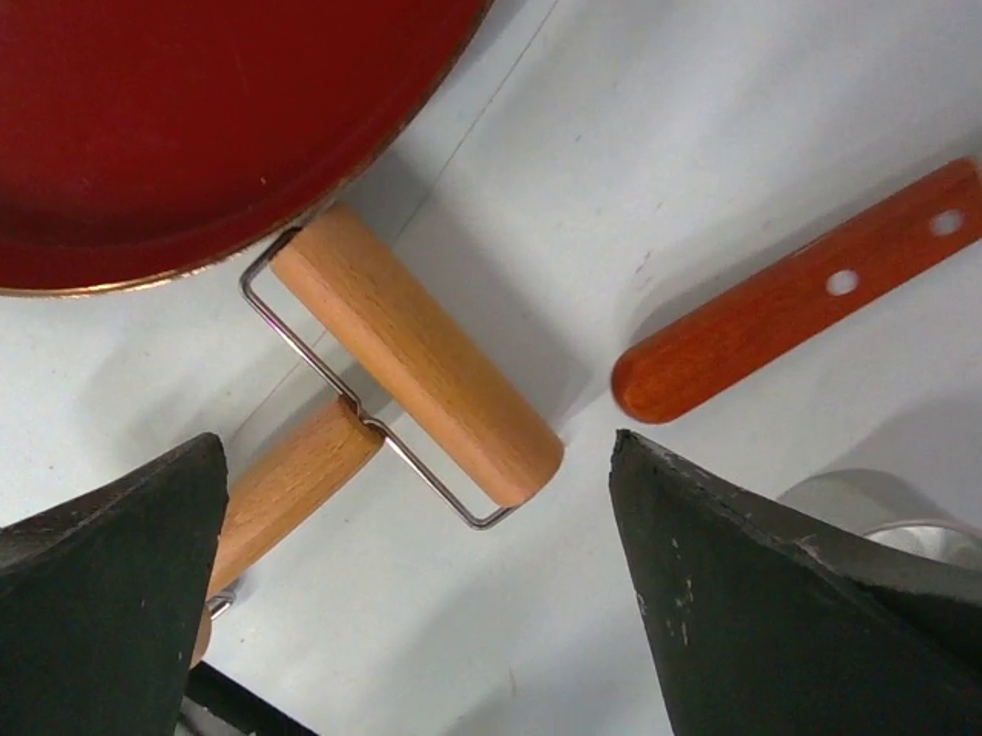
- the light wooden handle at pixel (339,269) physical width (inches): 1.1
- the light wooden handle at pixel (339,269) real-world length (inches): 4.1
- est. distance the orange handle at pixel (823,282) to the light wooden handle at pixel (339,269) (inches): 5.4
